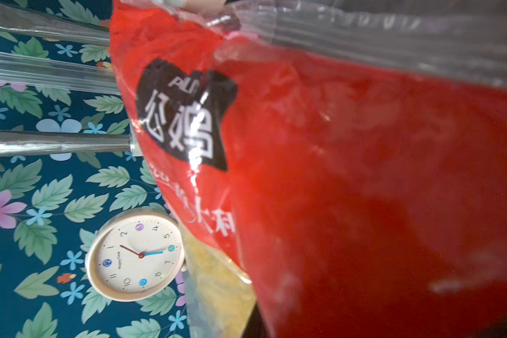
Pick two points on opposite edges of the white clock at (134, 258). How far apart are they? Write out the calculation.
Physical size ~ 12.9 cm
Edge pixels: (123, 212), (144, 298)
Apparent size = sqrt((144 - 123)**2 + (298 - 212)**2) = 89 px
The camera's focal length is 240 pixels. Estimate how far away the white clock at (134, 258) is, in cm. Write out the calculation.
Distance = focal length * physical size / apparent size = 240 * 12.9 / 89 = 34.8 cm
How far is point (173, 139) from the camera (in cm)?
10.0
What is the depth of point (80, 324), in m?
0.402
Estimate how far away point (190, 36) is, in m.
0.119
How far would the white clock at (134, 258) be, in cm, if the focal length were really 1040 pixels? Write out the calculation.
Distance = focal length * physical size / apparent size = 1040 * 12.9 / 89 = 150.7 cm
